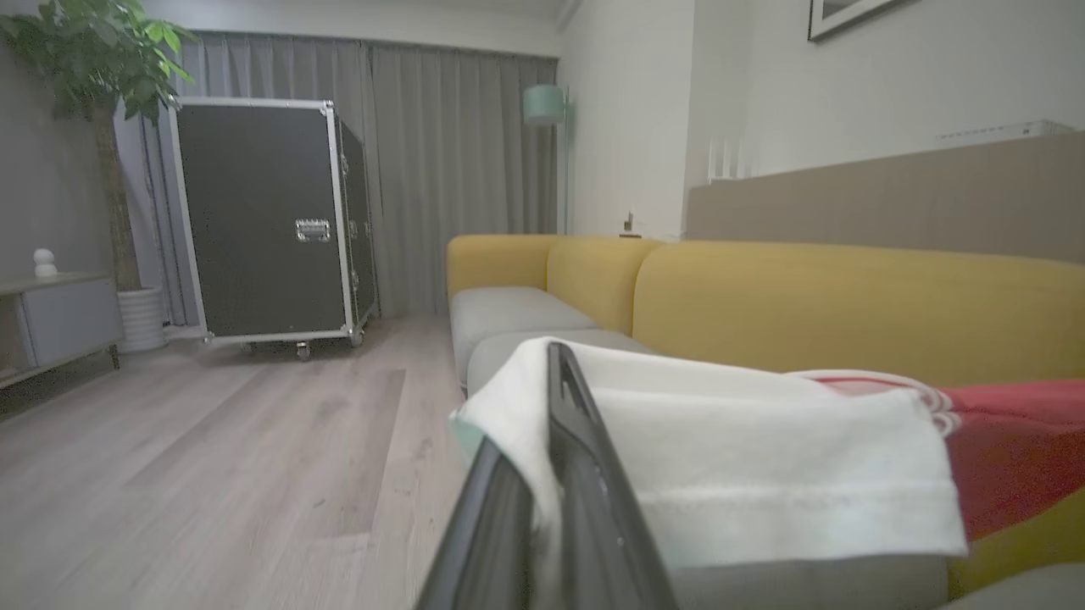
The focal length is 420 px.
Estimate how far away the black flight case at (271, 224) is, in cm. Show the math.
Physical span ~ 116.3 cm
Endpoints: (260, 99), (282, 342)
Apparent span = sqrt((282 - 260)**2 + (342 - 99)**2) = 244 px
Distance from the camera = focal length * physical span / apparent span = 420 * 116.3 / 244 = 200.2 cm
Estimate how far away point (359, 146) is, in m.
2.656
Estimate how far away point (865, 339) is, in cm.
67.9
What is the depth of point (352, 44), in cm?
288.2
